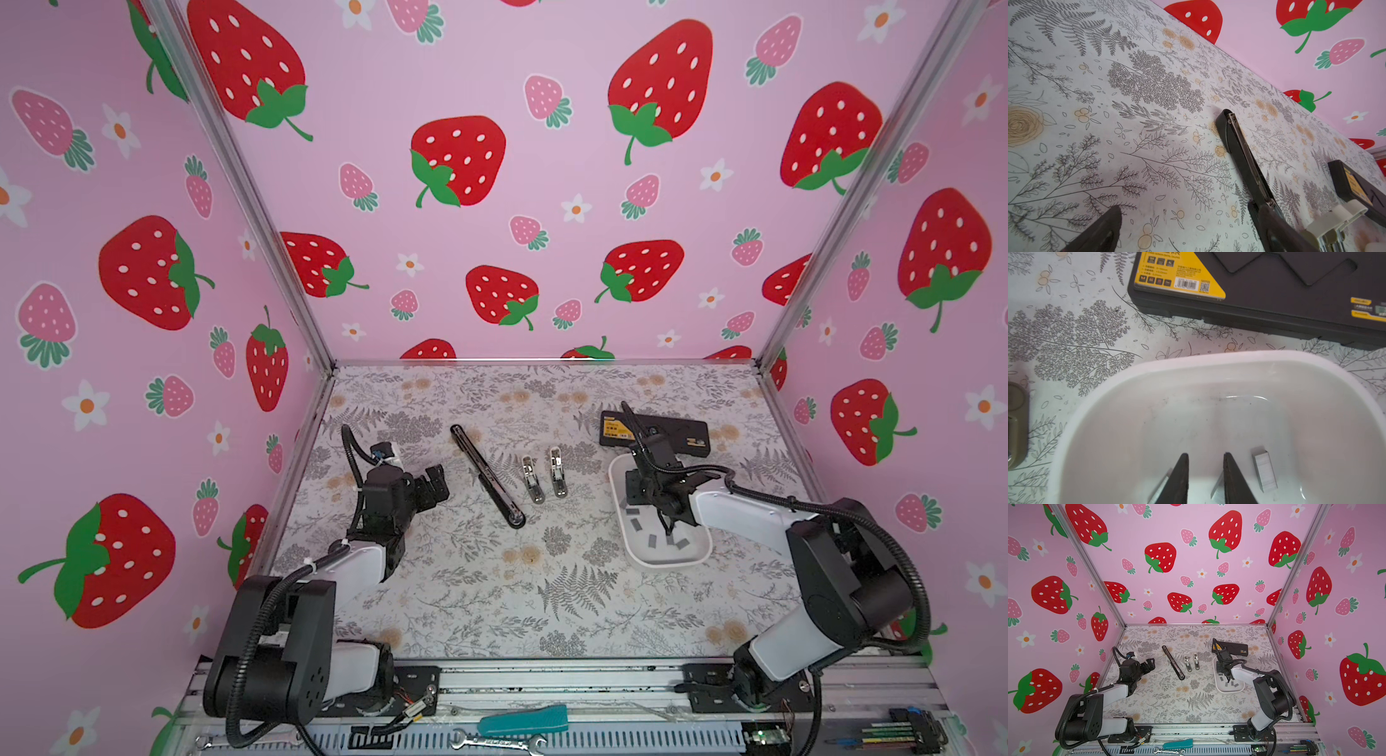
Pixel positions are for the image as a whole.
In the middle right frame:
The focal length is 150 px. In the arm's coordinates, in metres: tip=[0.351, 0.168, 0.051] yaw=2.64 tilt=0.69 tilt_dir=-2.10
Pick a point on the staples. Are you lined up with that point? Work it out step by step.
Staples: at (1265, 469)
Where the gripper would land if lowered straight down: (1203, 449)
Error right in the picture ≈ 0.050 m
Error up in the picture ≈ -0.015 m
Picture right, in the arm's axes = (cos(yaw), sin(yaw)) = (cos(2.64), sin(2.64)) = (-0.877, 0.481)
Picture up, in the arm's axes = (-sin(yaw), cos(yaw)) = (-0.481, -0.877)
Move = error right · picture right + error up · picture up = 0.050 · (-0.877, 0.481) + (-0.015) · (-0.481, -0.877) = (-0.037, 0.037) m
New position = tip + move = (0.351, 0.168) + (-0.037, 0.037) = (0.314, 0.205) m
Distance to move = √((-0.037)² + 0.037²) = 0.052 m
Lined up (within 0.02 m)? 0.052 ≥ 0.02, so no
